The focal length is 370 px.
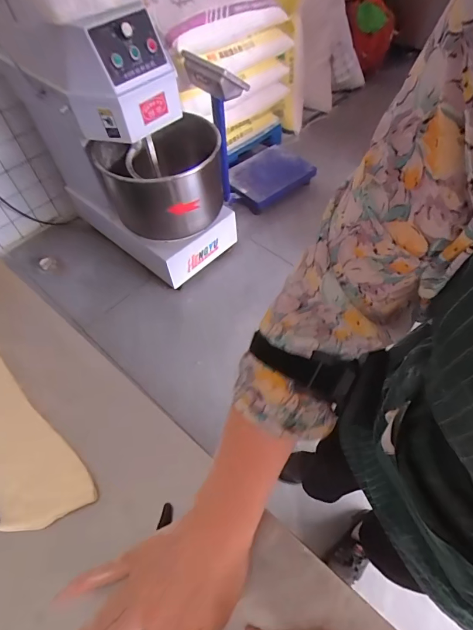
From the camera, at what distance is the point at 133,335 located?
59.06 inches

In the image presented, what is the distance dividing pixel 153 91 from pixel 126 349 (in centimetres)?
90.5

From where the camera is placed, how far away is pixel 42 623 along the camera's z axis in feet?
1.024

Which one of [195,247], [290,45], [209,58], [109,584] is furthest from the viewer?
[290,45]

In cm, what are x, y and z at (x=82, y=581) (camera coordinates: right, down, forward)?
(-13.0, 22.5, 31.1)

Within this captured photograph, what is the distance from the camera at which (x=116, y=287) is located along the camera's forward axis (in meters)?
1.544

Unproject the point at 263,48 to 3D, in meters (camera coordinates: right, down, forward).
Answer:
(0.136, -1.327, 1.887)

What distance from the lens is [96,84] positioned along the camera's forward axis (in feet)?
3.588

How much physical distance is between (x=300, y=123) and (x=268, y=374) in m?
2.656

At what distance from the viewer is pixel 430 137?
166 millimetres

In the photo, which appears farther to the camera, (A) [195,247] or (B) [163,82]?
(A) [195,247]

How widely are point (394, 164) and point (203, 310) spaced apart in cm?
140.7

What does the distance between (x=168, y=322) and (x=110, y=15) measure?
98.5cm

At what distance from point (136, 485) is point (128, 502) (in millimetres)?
17

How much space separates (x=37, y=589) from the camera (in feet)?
1.076

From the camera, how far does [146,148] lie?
1403 mm

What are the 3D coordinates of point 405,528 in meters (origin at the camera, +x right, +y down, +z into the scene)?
(0.226, 0.286, 0.478)

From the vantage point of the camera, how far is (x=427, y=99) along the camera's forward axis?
0.547 feet

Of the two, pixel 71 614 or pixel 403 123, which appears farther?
pixel 71 614

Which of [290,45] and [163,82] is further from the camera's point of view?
[290,45]

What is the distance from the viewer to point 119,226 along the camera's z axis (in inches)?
62.42

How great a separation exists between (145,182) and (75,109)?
289 mm

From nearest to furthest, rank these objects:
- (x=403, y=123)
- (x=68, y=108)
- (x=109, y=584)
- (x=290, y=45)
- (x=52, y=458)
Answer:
(x=403, y=123)
(x=109, y=584)
(x=52, y=458)
(x=68, y=108)
(x=290, y=45)
